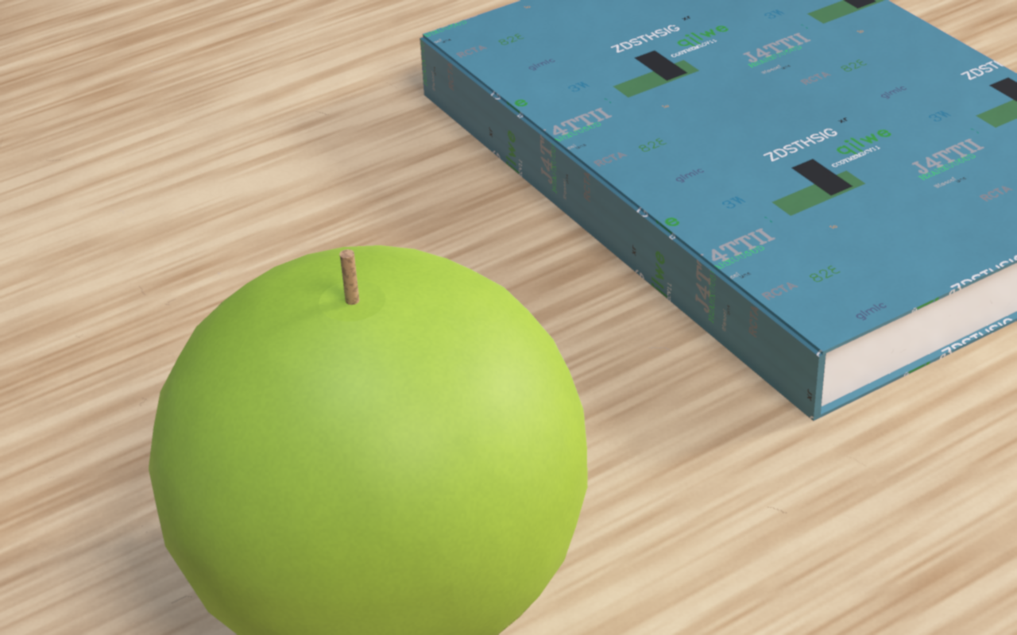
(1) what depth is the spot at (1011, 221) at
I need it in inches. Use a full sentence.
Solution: The distance between the lens and the spot at (1011, 221) is 16.5 inches.
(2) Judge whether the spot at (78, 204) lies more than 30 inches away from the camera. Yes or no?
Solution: No.
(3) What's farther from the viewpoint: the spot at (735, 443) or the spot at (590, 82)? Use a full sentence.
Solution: Depth comparison of the spot at (735, 443) and the spot at (590, 82): the farther is the spot at (590, 82).
